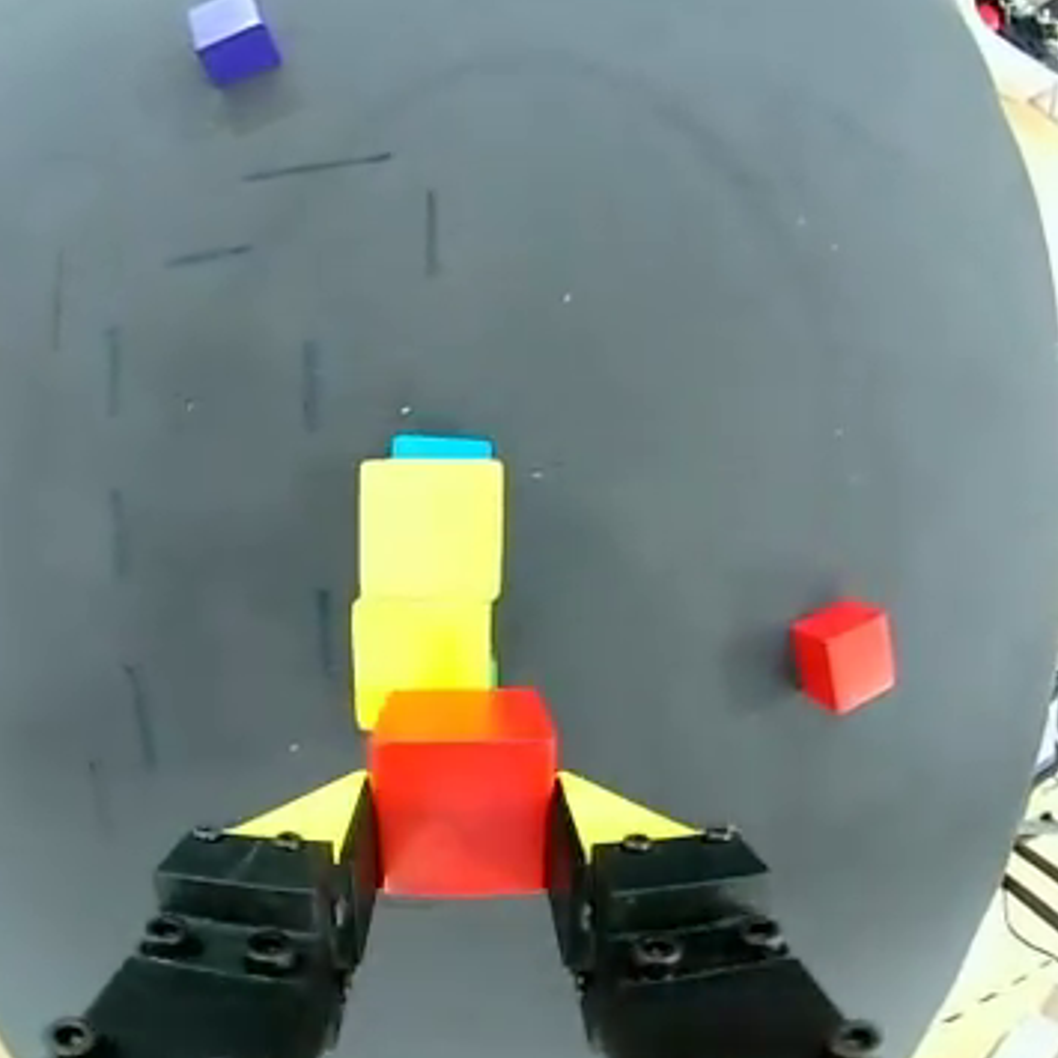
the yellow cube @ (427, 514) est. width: 3 cm.
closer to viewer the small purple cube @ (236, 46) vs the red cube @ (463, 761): The red cube.
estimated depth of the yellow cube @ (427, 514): 13 cm.
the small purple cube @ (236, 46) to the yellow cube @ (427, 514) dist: 22 cm.
